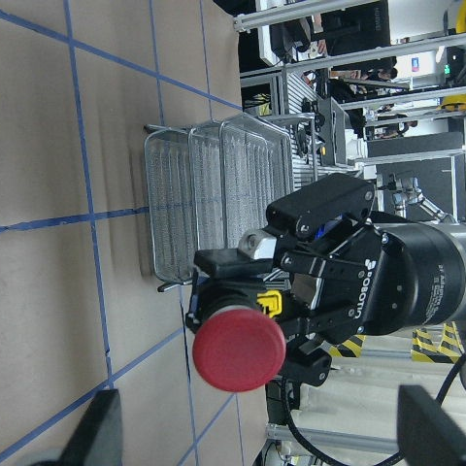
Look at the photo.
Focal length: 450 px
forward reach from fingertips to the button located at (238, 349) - 55 mm
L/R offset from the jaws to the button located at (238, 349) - left: 5 mm
